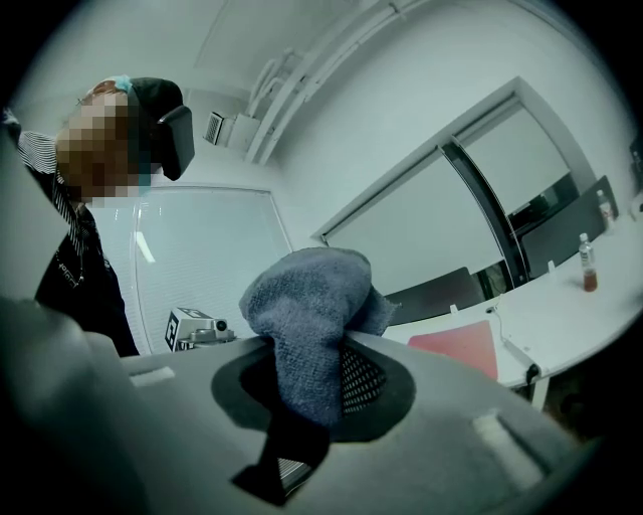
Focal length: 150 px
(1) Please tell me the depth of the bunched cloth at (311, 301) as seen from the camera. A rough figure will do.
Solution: 9 cm.
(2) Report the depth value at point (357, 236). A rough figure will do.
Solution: 117 cm.
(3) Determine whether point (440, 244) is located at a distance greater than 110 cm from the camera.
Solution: No.
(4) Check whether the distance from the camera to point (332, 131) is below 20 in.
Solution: No.
